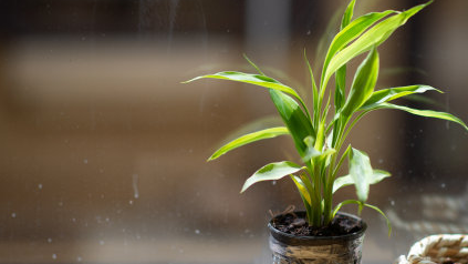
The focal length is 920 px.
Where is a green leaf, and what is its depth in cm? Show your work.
Pixel: (250, 81)
Opposite edges: (185, 81), (298, 93)
Size in the image = sqrt((298 - 185)^2 + (93 - 81)^2) = 114 px
True size ≈ 8.7 cm
Distance = focal length * true size / size in the image = 920 * 8.7 / 114 = 70.2 cm
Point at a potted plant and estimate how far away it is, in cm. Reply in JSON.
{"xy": [322, 165], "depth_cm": 71.3}
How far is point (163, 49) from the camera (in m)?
0.78
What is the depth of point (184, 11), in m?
0.78
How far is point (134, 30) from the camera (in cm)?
77.7
